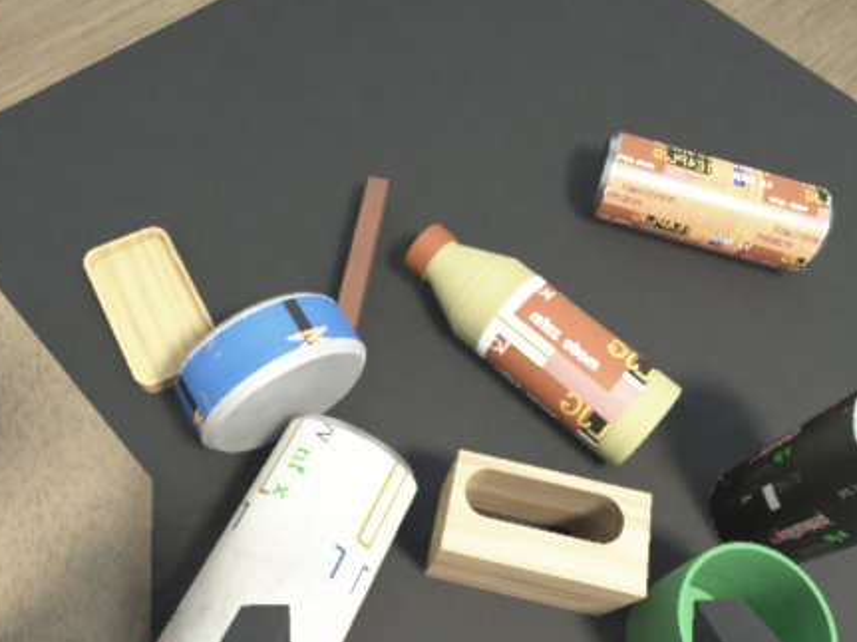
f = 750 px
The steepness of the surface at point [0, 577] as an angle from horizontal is 90°.
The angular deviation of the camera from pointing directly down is 28°.
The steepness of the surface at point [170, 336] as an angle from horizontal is 0°.
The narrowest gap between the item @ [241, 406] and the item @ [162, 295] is 20 mm.
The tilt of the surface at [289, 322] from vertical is 75°.
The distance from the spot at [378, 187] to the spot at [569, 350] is 151 mm.
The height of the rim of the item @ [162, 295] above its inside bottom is 8 mm.
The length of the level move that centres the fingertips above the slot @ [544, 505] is 86 mm.
